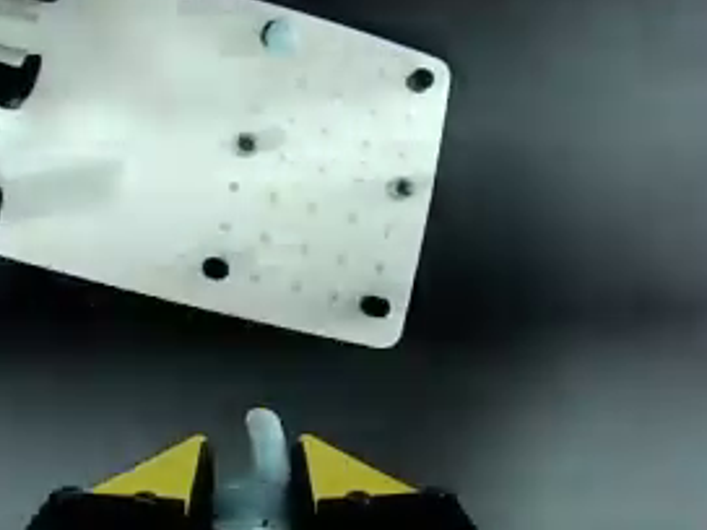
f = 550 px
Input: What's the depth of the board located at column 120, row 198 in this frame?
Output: Approximately 23.9 centimeters.
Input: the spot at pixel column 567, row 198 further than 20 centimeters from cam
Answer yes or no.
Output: Yes.
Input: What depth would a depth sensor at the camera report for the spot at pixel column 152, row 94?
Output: 24.3 centimeters or so.
